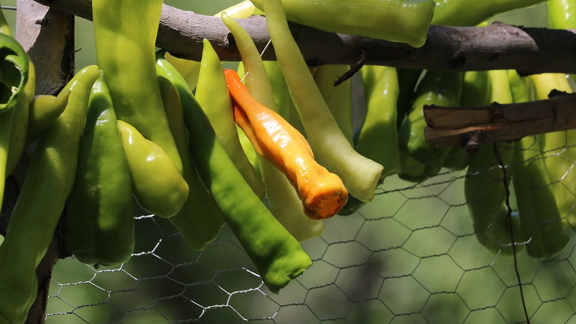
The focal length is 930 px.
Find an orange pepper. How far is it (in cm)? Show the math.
Location: (287, 151)
Edge pixels: (223, 70), (338, 212)
Span in the image = √((338 − 223)² + (212 − 70)²) = 183 px
True span ≈ 11.4 cm
Distance = focal length × true span / span in the image = 930 × 11.4 / 183 = 57.9 cm
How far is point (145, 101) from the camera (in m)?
0.586
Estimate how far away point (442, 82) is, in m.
0.818
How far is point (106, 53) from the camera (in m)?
0.581
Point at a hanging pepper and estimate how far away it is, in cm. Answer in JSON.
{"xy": [30, 225], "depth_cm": 52.3}
